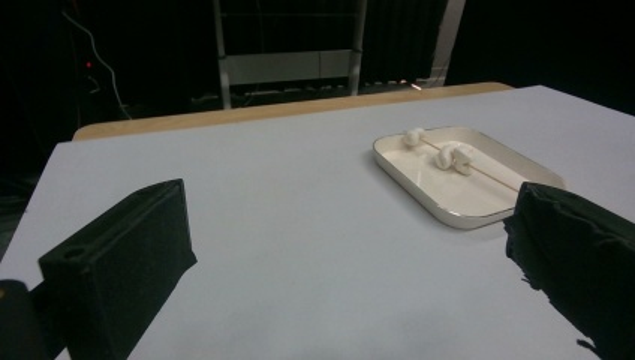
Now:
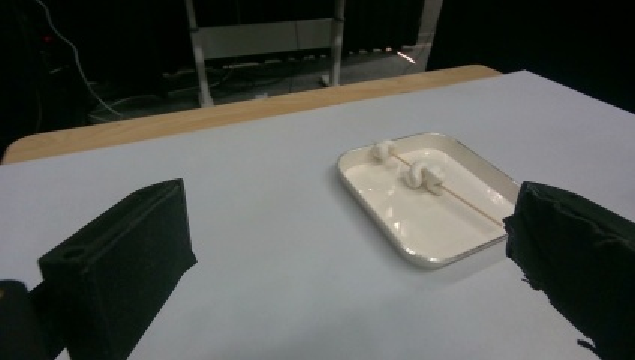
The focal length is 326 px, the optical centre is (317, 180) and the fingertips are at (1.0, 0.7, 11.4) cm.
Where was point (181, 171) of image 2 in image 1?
[221, 155]
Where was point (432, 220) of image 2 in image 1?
[464, 193]
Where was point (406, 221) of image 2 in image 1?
[439, 194]
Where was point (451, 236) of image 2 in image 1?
[483, 205]
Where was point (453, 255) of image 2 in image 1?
[487, 214]
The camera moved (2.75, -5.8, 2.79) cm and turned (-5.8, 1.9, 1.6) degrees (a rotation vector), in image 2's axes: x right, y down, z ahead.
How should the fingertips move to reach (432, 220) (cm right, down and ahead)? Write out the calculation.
Same point in image 1: (464, 193)
Lens distortion: small
With the camera's turn undone = (464, 193) rotated by (5.8, -1.9, -1.6) degrees = (451, 156)
Disparity in y = 156 - 220 = -64 px
Pixels from centre = 156 - 180 = -24 px
Depth = (focal length * move down - pixels from centre * move ahead) / disparity = (326 * (-5.8) - (-24) * 2.79) / (-64) = (-1890.8 - (-66.96)) / (-64) = -1823.84 / (-64) = 28.5 cm
Right of the camera = (x - centre x) * depth / focal length = (432 - 317) * 28.5 / 326 = 10.1 cm
Down from the camera = (y - centre y) * depth / focal length = (220 - 180) * 28.5 / 326 = 3.5 cm
Offset = (right, down, depth) - fingertips = (10.1, 3.5, 28.5) - (1.0, 0.7, 11.4) = (9.1, 2.8, 17.1) cm
Is that point where the fingertips would close? no
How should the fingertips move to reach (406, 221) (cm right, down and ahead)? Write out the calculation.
Same point in image 1: (439, 194)
Lens distortion: small
With the camera's turn undone = (439, 194) rotated by (5.8, -1.9, -1.6) degrees = (427, 158)
Disparity in y = 158 - 221 = -63 px
Pixels from centre = 158 - 180 = -22 px
Depth = (focal length * move down - pixels from centre * move ahead) / disparity = (326 * (-5.8) - (-22) * 2.79) / (-63) = (-1890.8 - (-61.38)) / (-63) = -1829.42 / (-63) = 29.0 cm
Right of the camera = (x - centre x) * depth / focal length = (406 - 317) * 29.0 / 326 = 7.9 cm
Down from the camera = (y - centre y) * depth / focal length = (221 - 180) * 29.0 / 326 = 3.6 cm
Offset = (right, down, depth) - fingertips = (7.9, 3.6, 29.0) - (1.0, 0.7, 11.4) = (6.9, 2.9, 17.6) cm
Is that point where the fingertips would close? no
